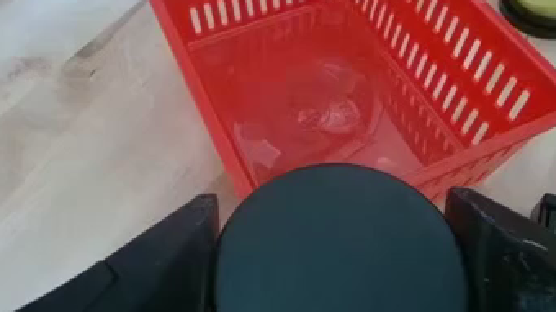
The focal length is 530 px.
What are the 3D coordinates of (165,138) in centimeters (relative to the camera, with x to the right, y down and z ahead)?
(-4.9, -0.8, 23.5)

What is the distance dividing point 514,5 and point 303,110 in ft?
0.415

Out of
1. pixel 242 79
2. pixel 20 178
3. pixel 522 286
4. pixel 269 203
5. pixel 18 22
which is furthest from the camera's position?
pixel 18 22

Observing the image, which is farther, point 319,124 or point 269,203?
point 319,124

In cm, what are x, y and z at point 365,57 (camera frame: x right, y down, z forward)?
(4.2, -4.8, 25.3)

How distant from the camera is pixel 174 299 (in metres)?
0.077

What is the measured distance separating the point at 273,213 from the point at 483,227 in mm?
37

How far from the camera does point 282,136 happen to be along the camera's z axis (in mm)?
232

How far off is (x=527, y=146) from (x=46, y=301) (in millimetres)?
210

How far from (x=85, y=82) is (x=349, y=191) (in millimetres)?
192

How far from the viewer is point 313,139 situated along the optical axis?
0.230 meters

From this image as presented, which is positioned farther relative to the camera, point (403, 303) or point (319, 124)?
point (319, 124)

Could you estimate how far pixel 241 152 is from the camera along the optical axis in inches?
8.96

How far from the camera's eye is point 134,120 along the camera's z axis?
0.241m

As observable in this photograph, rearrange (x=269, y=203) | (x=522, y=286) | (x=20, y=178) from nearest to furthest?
(x=522, y=286), (x=269, y=203), (x=20, y=178)

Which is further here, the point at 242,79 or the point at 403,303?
the point at 242,79

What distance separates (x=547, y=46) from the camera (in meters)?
0.256

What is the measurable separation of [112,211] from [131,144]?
0.033m

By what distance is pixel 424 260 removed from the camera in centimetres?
9.2

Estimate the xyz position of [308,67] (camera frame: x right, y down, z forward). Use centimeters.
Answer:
(1.5, -4.3, 25.2)

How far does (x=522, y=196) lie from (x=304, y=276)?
5.97 inches

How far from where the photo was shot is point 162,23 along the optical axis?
0.193m

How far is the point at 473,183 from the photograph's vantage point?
208 millimetres
